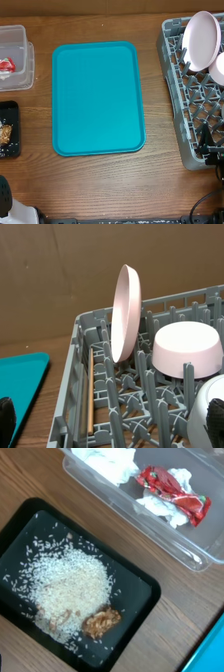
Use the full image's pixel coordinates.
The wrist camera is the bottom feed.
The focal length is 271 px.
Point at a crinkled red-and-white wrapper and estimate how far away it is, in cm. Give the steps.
Position in the image: (174, 491)
Endpoints: (145, 468), (205, 515)
Size in the image = √((205 − 145)² + (515 − 468)²) = 76 px
Physical size ≈ 12.7 cm
Depth = focal length × physical size ÷ size in the image = 271 × 12.7 ÷ 76 = 45.3 cm
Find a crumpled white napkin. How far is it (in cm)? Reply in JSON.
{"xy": [104, 456], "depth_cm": 45.4}
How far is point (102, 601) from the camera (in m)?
0.457
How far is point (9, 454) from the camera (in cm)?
48.3
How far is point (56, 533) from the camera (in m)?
0.469
